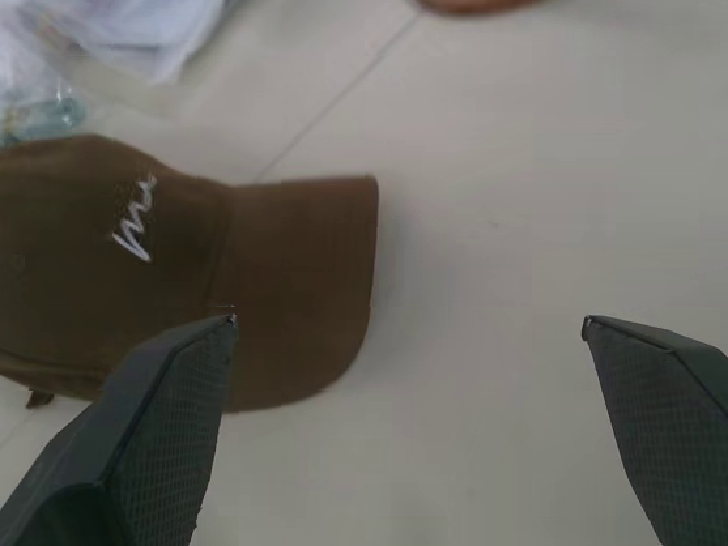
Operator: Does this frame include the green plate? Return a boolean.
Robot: false
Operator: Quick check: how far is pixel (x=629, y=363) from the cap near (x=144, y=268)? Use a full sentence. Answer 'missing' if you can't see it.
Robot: The vector from pixel (x=629, y=363) to the cap near (x=144, y=268) has a length of 0.210 meters.
